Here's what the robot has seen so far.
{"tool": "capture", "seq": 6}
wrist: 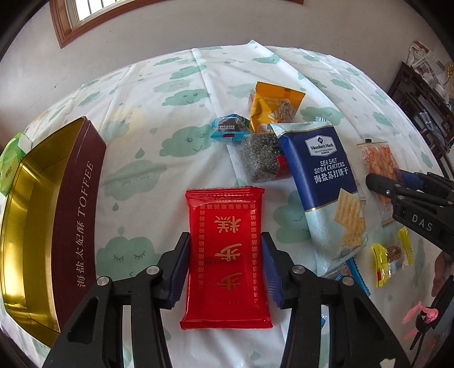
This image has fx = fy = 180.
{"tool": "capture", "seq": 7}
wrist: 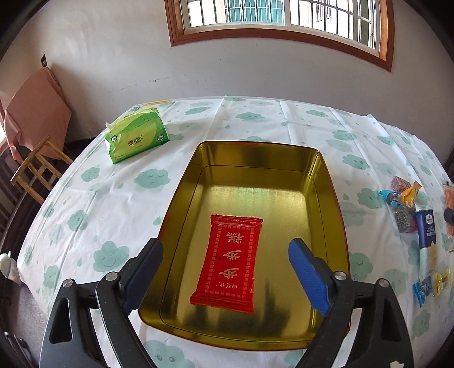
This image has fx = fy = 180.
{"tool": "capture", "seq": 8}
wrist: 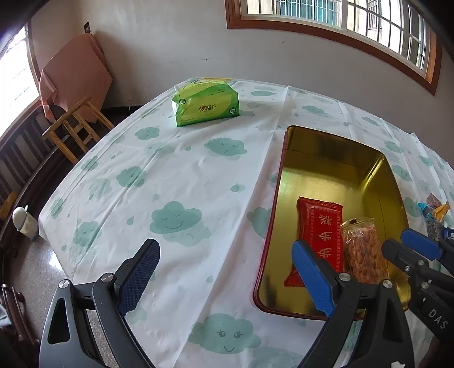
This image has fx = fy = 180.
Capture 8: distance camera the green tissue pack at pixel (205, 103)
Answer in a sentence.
The estimated depth of the green tissue pack at pixel (205, 103) from the camera is 31 cm.
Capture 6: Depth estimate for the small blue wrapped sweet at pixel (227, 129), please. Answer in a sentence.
The distance from the camera to the small blue wrapped sweet at pixel (227, 129) is 15 cm.
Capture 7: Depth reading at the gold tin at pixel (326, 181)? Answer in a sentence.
The estimated depth of the gold tin at pixel (326, 181) from the camera is 19 cm.
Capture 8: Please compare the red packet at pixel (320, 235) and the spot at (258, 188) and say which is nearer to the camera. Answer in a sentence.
Of the two, the red packet at pixel (320, 235) and the spot at (258, 188), the one nearest the camera is the red packet at pixel (320, 235).
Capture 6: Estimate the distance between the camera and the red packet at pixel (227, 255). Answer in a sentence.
Measured from the camera, the red packet at pixel (227, 255) is 11 cm away.
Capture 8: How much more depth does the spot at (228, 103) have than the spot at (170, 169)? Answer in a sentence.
The spot at (228, 103) is more remote from the camera than the spot at (170, 169) by 5 cm.
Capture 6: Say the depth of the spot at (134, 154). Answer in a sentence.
The scene depth at the spot at (134, 154) is 17 cm.
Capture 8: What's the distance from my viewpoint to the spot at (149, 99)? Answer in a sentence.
The distance from the camera to the spot at (149, 99) comes out to 152 cm.
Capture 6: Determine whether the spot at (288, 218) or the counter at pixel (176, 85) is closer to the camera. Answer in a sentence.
From the camera's viewpoint, the closer of the spot at (288, 218) and the counter at pixel (176, 85) is the spot at (288, 218).
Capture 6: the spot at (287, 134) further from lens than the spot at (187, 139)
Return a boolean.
False
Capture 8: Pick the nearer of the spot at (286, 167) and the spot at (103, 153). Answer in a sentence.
Between the spot at (286, 167) and the spot at (103, 153), the lens is nearest to the spot at (286, 167).
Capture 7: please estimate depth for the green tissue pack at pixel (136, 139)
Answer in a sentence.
In camera coordinates, the green tissue pack at pixel (136, 139) has a depth of 31 cm.
